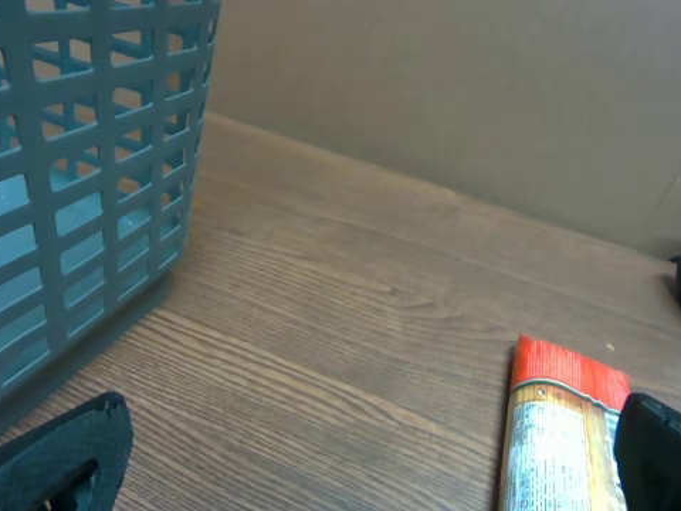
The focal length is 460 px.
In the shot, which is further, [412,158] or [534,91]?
[412,158]

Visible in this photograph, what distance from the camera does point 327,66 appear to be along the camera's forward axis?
0.620 m

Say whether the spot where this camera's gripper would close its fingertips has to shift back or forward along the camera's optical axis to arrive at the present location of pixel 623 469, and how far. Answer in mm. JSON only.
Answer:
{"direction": "back", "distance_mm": 17}

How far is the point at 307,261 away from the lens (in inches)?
16.55

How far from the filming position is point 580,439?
0.262 metres

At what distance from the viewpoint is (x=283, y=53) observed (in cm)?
63.5

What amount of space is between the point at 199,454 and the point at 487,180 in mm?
491

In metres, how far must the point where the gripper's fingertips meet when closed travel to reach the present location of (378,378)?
0.234

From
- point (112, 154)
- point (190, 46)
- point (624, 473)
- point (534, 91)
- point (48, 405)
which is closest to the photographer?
point (624, 473)

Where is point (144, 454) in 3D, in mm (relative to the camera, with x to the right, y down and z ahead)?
(-105, 107, 251)

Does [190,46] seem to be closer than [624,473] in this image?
No

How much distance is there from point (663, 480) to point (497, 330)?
0.332m

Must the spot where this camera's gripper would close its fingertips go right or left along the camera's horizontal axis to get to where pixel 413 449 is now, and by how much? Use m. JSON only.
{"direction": "right", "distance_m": 0.041}

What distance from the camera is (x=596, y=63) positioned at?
0.495 m

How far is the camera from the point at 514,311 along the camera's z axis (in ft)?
1.352

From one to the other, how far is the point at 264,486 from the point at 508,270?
0.327 metres

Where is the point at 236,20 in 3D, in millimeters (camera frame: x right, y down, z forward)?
(-143, -324, 641)

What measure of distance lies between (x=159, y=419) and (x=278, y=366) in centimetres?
8.0

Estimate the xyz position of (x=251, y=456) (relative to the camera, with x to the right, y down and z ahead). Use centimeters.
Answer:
(-4.9, 11.2, 26.0)

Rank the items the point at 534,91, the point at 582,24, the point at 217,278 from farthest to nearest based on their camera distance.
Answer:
the point at 534,91 > the point at 582,24 > the point at 217,278

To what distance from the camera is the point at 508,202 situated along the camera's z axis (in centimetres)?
60.7

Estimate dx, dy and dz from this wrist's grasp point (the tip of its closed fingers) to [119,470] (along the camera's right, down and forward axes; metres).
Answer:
(-0.049, 0.010, 0.001)

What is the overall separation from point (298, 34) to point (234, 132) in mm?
156

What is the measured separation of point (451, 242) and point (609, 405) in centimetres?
24.3

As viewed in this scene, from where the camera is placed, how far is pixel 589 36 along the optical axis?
1.595 ft

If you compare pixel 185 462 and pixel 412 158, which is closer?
pixel 185 462

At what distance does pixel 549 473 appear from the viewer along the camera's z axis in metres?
0.242
